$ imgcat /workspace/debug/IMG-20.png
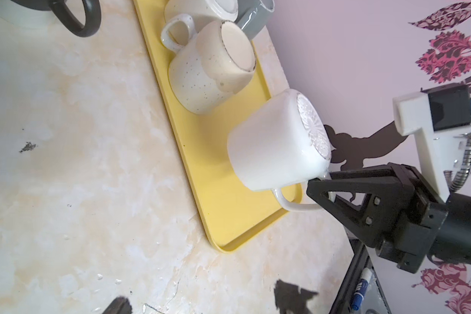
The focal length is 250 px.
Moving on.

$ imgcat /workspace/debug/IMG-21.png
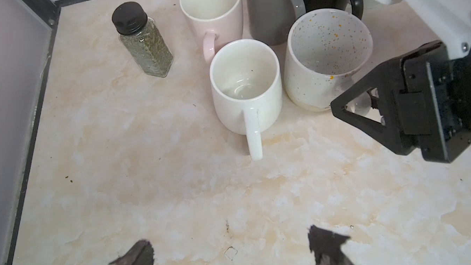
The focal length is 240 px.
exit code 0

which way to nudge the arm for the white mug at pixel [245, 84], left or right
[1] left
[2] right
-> [2] right
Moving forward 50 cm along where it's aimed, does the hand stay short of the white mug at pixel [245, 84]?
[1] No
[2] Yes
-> [1] No
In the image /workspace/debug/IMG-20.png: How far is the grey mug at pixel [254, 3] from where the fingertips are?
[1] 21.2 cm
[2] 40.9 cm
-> [2] 40.9 cm
